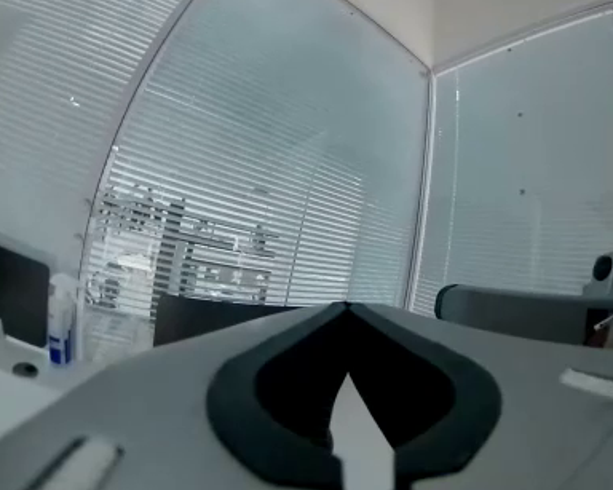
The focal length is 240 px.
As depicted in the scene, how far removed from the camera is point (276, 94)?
704mm

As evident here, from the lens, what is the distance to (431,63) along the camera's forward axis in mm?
1040

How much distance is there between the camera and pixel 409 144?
101.5 cm

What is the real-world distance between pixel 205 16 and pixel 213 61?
17.4cm

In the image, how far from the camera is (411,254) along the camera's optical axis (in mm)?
1103

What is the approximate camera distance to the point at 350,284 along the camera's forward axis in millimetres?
950

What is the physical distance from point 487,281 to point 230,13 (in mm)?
1371

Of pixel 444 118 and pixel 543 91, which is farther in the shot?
pixel 444 118

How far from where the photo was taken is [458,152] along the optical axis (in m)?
0.926

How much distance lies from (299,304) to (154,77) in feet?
2.760

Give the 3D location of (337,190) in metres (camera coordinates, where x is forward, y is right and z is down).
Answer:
(0.867, 0.113, -0.199)

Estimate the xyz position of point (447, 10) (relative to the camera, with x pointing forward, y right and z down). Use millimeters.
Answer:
(912, 884, -1498)

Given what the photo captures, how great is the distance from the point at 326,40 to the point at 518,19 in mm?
1032

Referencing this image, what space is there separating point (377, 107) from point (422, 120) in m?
0.334

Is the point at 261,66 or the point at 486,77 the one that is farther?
the point at 486,77

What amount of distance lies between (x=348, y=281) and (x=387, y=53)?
3.581ft

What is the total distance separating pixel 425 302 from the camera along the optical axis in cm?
104.7

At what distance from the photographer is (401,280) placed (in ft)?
3.585

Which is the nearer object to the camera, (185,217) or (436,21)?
(185,217)

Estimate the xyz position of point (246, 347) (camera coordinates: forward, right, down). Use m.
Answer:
(0.075, -0.019, 0.032)

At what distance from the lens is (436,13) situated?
987 millimetres
